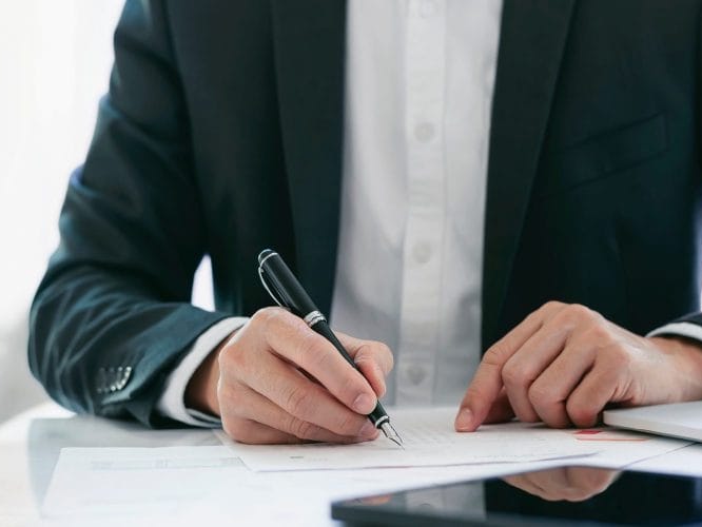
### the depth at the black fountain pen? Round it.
38 inches.

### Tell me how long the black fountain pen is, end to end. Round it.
5 inches.

